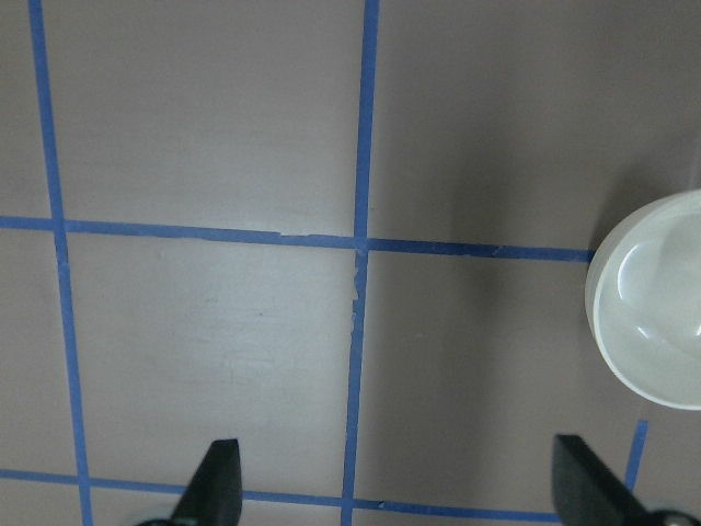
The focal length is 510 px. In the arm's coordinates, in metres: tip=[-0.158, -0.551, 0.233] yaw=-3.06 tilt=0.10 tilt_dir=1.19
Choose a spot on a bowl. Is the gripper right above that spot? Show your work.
Bowl: pixel (643, 278)
Spot straight below the gripper: (384, 275)
Offset right in the picture ≈ 0.198 m
Offset up in the picture ≈ -0.004 m
Picture right, in the arm's axes = (cos(yaw), sin(yaw)) = (cos(-3.06), sin(-3.06)) = (-0.997, -0.082)
Picture up, in the arm's axes = (-sin(yaw), cos(yaw)) = (0.082, -0.997)
Move = offset right · picture right + offset up · picture up = 0.198 · (-0.997, -0.082) + (-0.004) · (0.082, -0.997) = (-0.198, -0.012) m
Target = tip + move = (-0.158, -0.551) + (-0.198, -0.012) = (-0.356, -0.563) m
Length of the move = √((-0.198)² + (-0.012)²) = 0.198 m
Lined up (within 0.02 m)? 0.198 ≥ 0.02, so no
